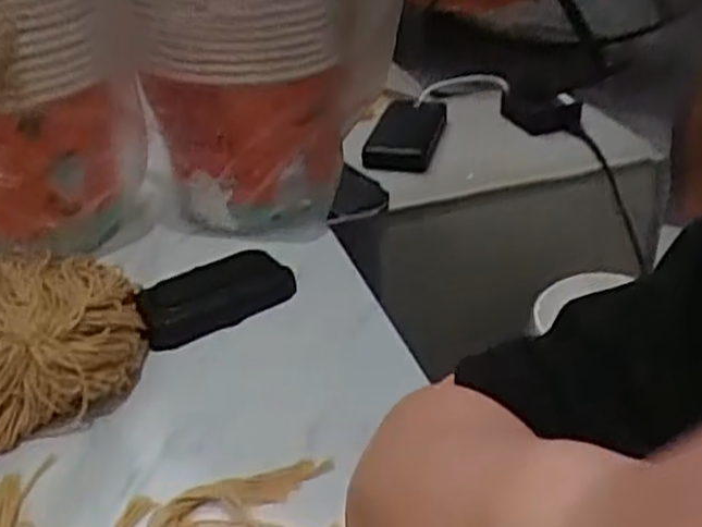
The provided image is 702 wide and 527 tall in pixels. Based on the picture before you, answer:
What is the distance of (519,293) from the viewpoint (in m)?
0.883

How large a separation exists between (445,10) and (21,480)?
1.605 meters

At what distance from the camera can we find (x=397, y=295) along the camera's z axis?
0.829m

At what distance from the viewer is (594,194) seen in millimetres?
905

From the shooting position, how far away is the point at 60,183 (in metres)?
0.586

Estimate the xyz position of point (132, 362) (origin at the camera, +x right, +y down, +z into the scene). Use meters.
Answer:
(-0.130, 0.059, 0.489)

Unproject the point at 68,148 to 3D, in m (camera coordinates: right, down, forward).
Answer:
(-0.194, -0.079, 0.568)

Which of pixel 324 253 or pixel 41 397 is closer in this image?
pixel 41 397

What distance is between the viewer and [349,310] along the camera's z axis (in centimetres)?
57.1

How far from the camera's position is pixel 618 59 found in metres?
2.233

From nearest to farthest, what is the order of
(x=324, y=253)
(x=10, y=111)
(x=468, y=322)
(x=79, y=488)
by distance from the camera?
(x=79, y=488) < (x=10, y=111) < (x=324, y=253) < (x=468, y=322)

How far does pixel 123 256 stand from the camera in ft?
2.064

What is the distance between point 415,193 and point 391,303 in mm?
119

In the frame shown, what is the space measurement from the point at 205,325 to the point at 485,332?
418 mm

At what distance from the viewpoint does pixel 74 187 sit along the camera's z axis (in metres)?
0.593

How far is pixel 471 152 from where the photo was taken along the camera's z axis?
933 mm

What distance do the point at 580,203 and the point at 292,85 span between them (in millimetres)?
443

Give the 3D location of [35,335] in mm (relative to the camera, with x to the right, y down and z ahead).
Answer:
(-174, 40, 455)

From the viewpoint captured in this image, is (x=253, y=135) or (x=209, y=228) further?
(x=209, y=228)

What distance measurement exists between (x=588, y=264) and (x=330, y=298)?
1.479 feet

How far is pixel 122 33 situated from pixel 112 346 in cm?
23.9

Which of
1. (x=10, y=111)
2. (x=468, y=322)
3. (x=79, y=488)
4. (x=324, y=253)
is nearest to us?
(x=79, y=488)

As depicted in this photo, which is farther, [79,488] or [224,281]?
[224,281]
